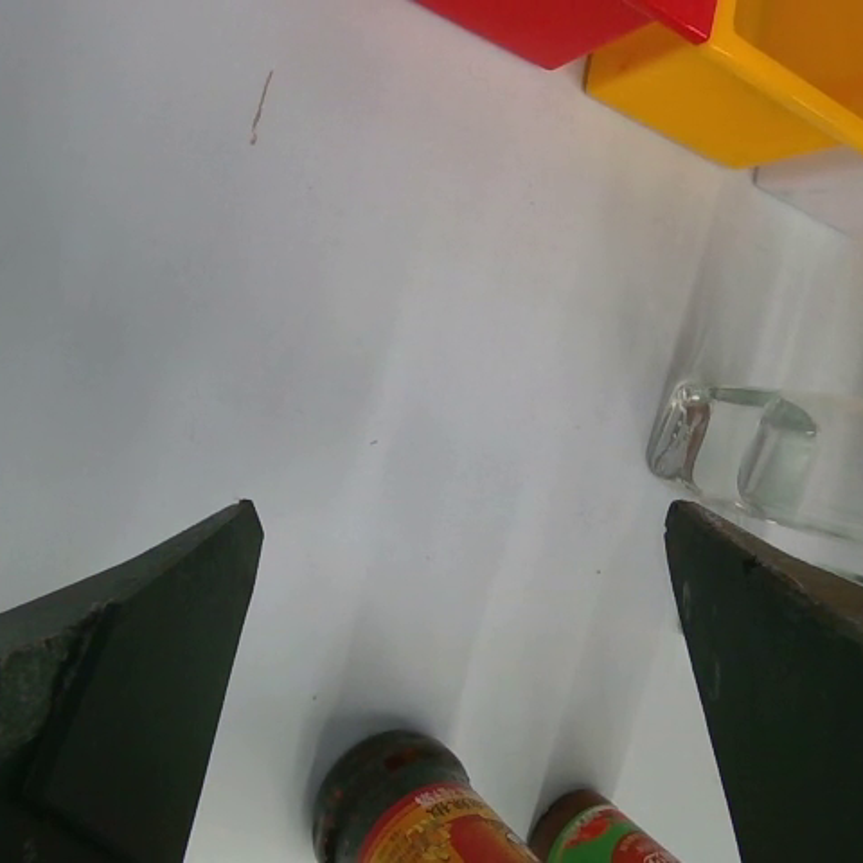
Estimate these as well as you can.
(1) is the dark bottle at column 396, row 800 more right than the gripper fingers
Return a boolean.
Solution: False
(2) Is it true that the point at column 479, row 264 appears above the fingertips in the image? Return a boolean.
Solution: True
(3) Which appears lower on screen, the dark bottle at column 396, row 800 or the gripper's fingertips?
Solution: The dark bottle at column 396, row 800
